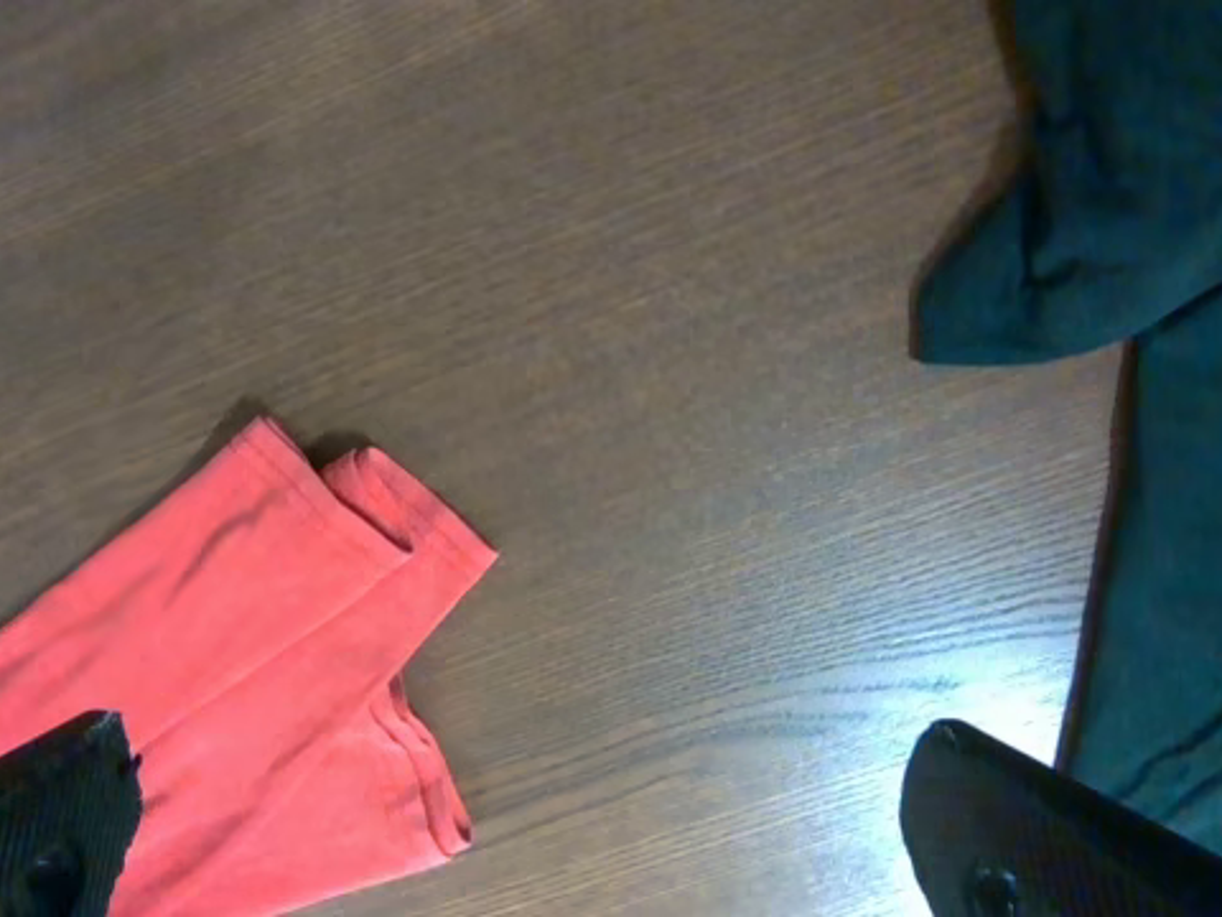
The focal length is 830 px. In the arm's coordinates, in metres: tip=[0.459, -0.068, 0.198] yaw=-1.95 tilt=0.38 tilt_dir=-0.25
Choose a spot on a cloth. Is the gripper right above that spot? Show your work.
Cloth: at (235, 627)
Spot straight below the gripper: (552, 523)
Offset right in the image: about -0.120 m
Offset up in the image: about -0.040 m
Image right, in the arm's axes = (cos(yaw), sin(yaw)) = (cos(-1.95), sin(-1.95)) = (-0.370, -0.929)
Image up, in the arm's axes = (-sin(yaw), cos(yaw)) = (0.929, -0.370)
Move = offset right * image right + offset up * image up = -0.120 * (-0.370, -0.929) + (-0.040) * (0.929, -0.370) = (0.007, 0.126) m
Target = tip + move = (0.459, -0.068) + (0.007, 0.126) = (0.466, 0.058) m
Distance to move = sqrt(0.007^2 + 0.126^2) = 0.126 m
Lined up (within 0.02 m)? 0.126 >= 0.02, so no
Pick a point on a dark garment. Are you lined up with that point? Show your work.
Dark garment: at (1157, 240)
Spot straight below the gripper: (552, 523)
Offset right in the image: about 0.196 m
Offset up in the image: about 0.096 m
Image right, in the arm's axes = (cos(yaw), sin(yaw)) = (cos(-1.95), sin(-1.95)) = (-0.370, -0.929)
Image up, in the arm's axes = (-sin(yaw), cos(yaw)) = (0.929, -0.370)
Move = offset right * image right + offset up * image up = 0.196 * (-0.370, -0.929) + 0.096 * (0.929, -0.370) = (0.017, -0.218) m
Target = tip + move = (0.459, -0.068) + (0.017, -0.218) = (0.476, -0.286) m
Distance to move = sqrt(0.017^2 + (-0.218)^2) = 0.219 m
Lined up (within 0.02 m)? 0.219 >= 0.02, so no
